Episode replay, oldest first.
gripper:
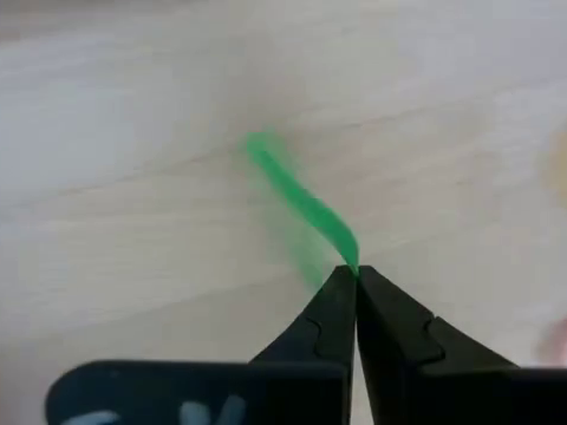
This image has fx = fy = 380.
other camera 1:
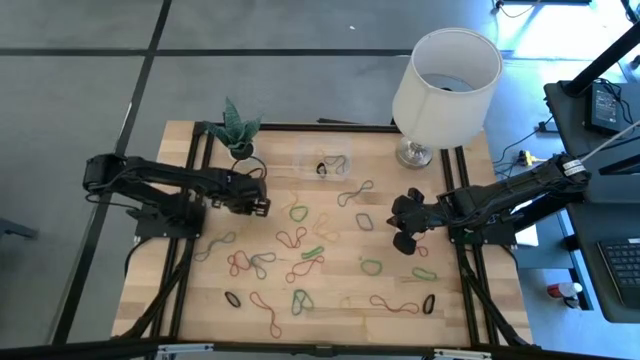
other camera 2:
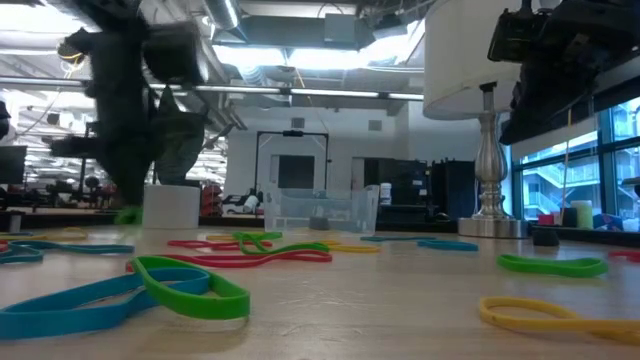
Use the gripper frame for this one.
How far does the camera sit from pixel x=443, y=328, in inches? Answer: 2.6 inches.
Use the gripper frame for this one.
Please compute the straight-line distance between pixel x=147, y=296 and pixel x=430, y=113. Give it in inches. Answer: 4.7 inches.
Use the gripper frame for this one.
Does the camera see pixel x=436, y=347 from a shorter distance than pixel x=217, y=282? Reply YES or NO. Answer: YES.
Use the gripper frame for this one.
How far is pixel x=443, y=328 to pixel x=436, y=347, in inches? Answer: 0.3 inches.
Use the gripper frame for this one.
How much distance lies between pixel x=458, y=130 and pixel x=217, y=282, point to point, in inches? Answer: 4.1 inches.
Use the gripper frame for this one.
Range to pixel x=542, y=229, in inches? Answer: 5.8 inches.
